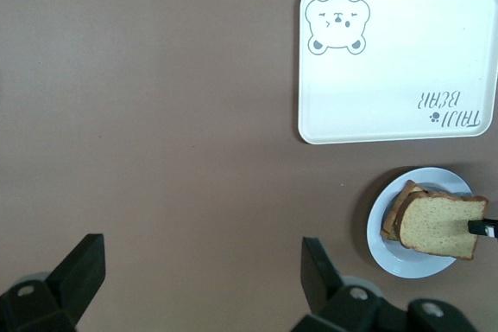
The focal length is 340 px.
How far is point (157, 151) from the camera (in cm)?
57.0
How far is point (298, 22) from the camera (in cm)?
56.1
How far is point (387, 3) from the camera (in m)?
0.570
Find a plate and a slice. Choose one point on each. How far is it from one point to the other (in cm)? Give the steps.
Plate: pixel (399, 61), depth ≈ 59.0 cm
Slice: pixel (431, 220), depth ≈ 57.0 cm
Offset in the image plane ≈ 27.9 cm
Depth offset = 59.0 − 57.0 = 2.0 cm
Total distance = √(offset in the image plane² + depth offset²) = √(27.9² + 2.0²) = 28.0 cm
